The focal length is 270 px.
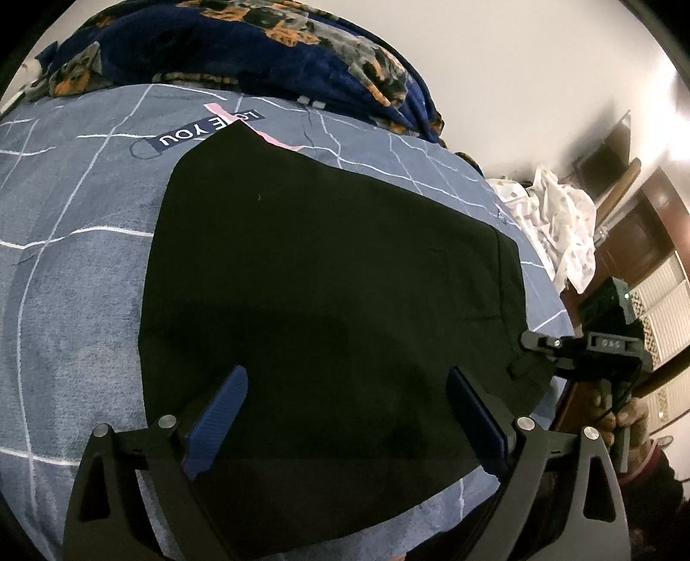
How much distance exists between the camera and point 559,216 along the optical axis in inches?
32.54

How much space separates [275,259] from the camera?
0.439 feet

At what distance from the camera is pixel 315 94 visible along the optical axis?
1.038ft

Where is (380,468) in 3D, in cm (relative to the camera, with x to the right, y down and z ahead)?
(1.8, 9.0, 11.3)

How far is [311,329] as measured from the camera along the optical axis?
0.132 meters

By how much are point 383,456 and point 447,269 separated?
141mm

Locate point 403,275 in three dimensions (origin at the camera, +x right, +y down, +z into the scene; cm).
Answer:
(3.8, -1.1, 17.2)

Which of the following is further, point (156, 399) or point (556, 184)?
point (556, 184)

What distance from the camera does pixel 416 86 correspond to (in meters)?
0.421

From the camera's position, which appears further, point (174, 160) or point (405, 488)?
point (174, 160)

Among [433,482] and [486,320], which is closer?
[433,482]

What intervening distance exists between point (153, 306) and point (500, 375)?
235 millimetres

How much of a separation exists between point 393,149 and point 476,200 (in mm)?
219

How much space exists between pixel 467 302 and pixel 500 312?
1.83 inches

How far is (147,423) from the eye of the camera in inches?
3.19

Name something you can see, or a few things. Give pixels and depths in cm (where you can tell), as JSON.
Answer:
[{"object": "white dotted cloth", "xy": [556, 224], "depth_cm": 84.2}, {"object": "dark blue flowered blanket", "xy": [258, 52]}, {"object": "grey-blue bed sheet", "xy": [77, 302]}]

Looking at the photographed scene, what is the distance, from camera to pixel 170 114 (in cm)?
18.4

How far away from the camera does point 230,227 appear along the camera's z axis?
0.131 metres
